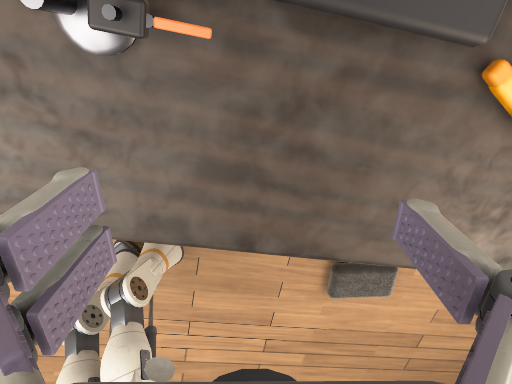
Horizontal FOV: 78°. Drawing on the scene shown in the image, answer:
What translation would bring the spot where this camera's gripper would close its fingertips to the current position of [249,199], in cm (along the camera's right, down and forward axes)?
(-0.6, -0.2, 23.6)

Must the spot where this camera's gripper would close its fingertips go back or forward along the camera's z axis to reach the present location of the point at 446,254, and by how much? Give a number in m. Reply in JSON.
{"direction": "back", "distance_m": 0.033}

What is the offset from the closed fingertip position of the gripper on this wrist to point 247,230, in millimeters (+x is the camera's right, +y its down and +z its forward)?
(-9, 36, 254)

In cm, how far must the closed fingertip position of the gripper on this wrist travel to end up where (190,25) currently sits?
18.8

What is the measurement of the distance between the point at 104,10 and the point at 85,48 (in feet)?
0.24

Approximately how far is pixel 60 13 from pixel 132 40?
0.06 metres

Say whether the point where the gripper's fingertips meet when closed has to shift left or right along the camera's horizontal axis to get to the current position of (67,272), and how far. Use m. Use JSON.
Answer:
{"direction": "left", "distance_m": 0.062}

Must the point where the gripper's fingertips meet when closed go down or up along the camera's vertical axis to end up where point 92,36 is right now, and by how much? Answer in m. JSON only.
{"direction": "up", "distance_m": 0.146}

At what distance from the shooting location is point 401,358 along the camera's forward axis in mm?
1703

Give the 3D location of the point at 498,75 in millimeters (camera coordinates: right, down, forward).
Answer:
(242, -116, 314)

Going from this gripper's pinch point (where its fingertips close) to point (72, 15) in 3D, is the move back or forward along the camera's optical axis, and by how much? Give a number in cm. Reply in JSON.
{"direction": "forward", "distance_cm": 13.4}

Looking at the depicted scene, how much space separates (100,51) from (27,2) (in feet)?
0.23

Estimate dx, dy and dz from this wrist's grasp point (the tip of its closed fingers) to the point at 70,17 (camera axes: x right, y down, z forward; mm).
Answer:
(-155, -158, 134)

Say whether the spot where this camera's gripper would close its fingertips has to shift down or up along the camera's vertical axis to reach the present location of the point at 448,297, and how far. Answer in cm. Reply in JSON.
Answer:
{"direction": "down", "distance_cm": 2.2}

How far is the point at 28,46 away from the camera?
28.1 cm

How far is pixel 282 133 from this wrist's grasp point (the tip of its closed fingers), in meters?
0.22

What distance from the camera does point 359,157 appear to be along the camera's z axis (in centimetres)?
35.9

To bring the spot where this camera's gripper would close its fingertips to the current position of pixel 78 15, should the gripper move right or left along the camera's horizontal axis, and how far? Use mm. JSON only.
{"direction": "left", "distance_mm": 149}

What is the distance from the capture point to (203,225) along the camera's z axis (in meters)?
0.38

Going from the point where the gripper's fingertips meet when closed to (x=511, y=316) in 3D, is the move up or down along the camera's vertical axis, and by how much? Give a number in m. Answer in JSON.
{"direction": "down", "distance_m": 0.019}
